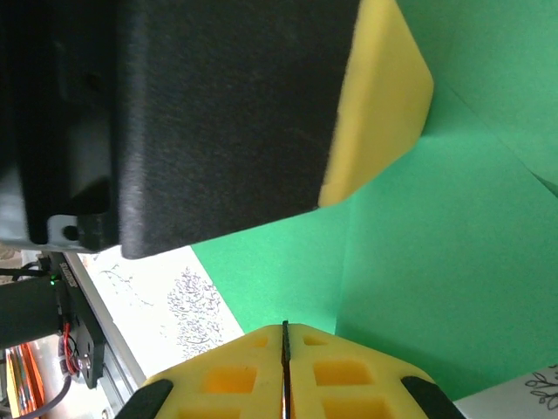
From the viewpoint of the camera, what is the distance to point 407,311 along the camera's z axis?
0.090 metres

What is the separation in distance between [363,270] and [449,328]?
26 mm

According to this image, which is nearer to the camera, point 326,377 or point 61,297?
point 326,377

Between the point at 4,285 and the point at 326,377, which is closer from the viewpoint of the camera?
the point at 326,377

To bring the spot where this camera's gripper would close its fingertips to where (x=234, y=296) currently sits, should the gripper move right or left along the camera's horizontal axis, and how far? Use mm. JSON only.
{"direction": "left", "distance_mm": 22}

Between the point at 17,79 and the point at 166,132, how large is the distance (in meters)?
0.022

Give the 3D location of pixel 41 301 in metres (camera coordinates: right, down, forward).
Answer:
(-0.238, 0.092, 0.334)

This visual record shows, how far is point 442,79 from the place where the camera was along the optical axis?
0.079 meters

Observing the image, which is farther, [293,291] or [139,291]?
[139,291]

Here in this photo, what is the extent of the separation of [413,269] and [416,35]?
0.191ft

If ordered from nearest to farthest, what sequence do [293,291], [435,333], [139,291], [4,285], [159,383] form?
[159,383] → [435,333] → [293,291] → [139,291] → [4,285]

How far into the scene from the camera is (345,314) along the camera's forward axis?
0.343ft

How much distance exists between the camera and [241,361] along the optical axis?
0.070 m

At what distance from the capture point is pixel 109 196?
0.060 m

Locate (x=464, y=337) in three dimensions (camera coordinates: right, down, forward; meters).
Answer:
(0.044, 0.031, 0.082)

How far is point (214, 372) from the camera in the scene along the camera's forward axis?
0.069m

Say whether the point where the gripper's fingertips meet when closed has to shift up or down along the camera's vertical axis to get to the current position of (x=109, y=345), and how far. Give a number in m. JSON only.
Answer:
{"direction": "down", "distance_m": 0.083}

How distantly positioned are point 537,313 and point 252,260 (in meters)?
0.093

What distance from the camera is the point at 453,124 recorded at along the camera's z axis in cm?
7.8

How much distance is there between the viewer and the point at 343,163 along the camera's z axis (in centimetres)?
5.7

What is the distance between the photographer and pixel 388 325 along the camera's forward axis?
9.4 centimetres

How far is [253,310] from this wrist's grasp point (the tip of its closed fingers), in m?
0.049

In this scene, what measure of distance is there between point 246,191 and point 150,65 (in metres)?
0.022

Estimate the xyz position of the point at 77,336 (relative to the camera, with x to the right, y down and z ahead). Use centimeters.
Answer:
(-20.0, 12.4, 32.9)

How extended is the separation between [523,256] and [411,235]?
0.97 inches

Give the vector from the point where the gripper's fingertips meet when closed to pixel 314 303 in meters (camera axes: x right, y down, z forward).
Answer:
(0.010, -0.004, 0.022)

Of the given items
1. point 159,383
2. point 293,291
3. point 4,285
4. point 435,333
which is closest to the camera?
point 159,383
